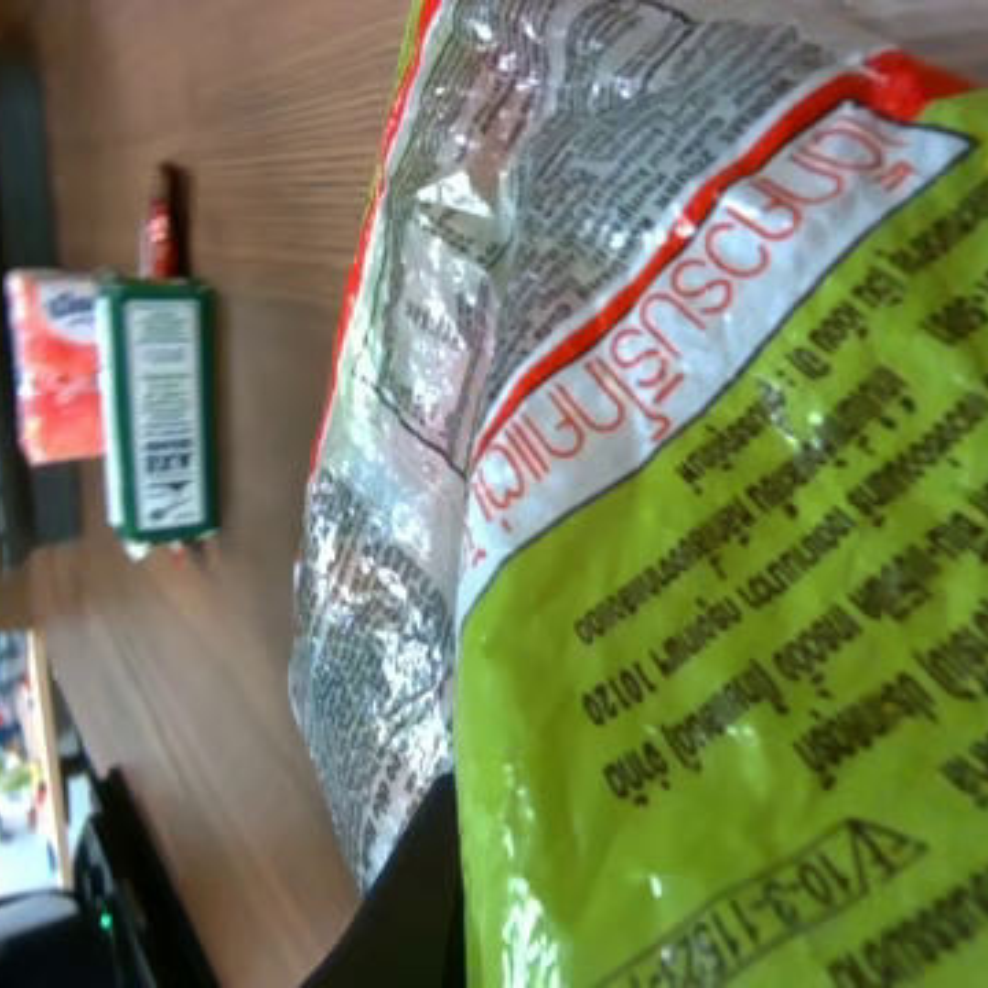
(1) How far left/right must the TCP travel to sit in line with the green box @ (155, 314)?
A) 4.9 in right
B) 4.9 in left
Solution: B) 4.9 in left
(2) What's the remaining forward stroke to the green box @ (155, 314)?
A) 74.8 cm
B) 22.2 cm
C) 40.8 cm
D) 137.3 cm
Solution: B) 22.2 cm
